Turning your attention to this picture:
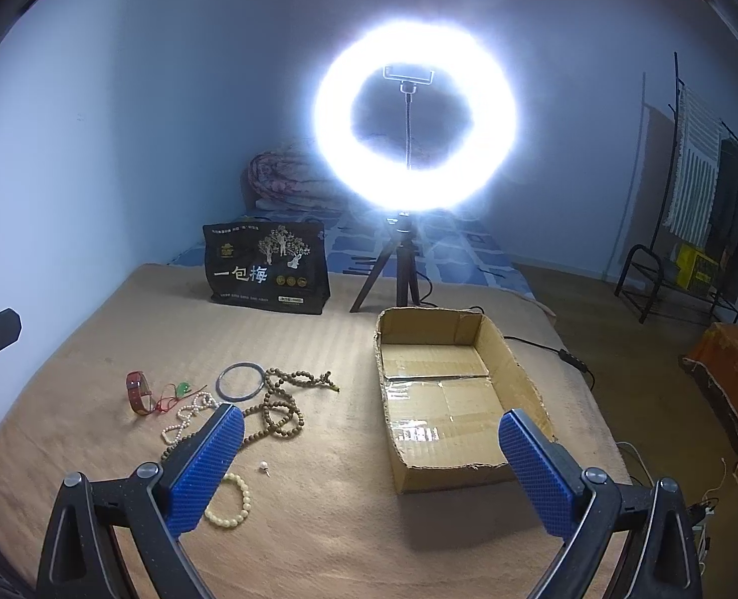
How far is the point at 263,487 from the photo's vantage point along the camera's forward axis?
259 millimetres

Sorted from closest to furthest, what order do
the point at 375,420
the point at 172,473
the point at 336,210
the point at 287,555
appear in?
the point at 172,473
the point at 287,555
the point at 375,420
the point at 336,210

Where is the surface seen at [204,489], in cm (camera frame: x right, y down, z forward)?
(-4.9, 5.6, 6.9)

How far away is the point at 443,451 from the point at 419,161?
378 mm

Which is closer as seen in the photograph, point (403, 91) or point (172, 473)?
point (172, 473)

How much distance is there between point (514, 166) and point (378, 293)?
1.414 metres

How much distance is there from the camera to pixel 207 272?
1.751 feet

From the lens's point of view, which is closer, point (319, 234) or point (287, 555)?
point (287, 555)

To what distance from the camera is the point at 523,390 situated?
334 mm

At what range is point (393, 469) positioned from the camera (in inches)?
10.66

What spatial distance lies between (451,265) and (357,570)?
0.738 m

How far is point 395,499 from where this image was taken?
25.9 centimetres

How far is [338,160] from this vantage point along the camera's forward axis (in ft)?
1.363

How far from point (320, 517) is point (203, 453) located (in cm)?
22.9

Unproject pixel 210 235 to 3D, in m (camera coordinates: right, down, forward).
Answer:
(-0.293, -0.123, 0.512)

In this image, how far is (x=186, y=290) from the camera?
1.922ft

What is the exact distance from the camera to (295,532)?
220 millimetres

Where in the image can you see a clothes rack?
(661,210)
